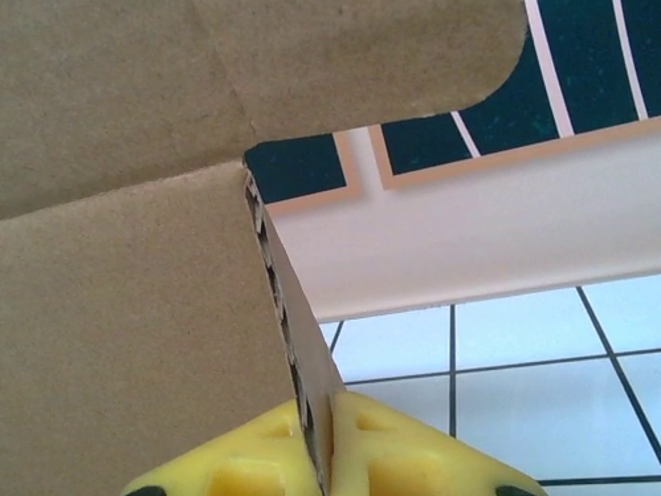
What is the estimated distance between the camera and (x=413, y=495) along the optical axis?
2.78 inches

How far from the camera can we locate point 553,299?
41.5 cm

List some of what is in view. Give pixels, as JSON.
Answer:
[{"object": "cardboard wall", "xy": [65, 354]}]

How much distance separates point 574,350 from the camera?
13.79 inches

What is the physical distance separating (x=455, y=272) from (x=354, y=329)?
0.351 ft

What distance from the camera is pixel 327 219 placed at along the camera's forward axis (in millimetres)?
493

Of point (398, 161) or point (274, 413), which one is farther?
point (398, 161)

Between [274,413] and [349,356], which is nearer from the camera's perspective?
[274,413]

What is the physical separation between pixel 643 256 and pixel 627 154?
86 millimetres

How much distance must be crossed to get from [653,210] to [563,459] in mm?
253

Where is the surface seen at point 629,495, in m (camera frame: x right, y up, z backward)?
(0.137, -0.113, -0.243)

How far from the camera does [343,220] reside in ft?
1.608

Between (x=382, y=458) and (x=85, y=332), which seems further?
(x=85, y=332)

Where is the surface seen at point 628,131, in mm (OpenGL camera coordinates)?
(233, 91, -412)

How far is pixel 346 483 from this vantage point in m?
0.063

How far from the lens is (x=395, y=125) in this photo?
1.473ft

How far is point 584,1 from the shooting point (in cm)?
38.6

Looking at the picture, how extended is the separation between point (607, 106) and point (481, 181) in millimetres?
109
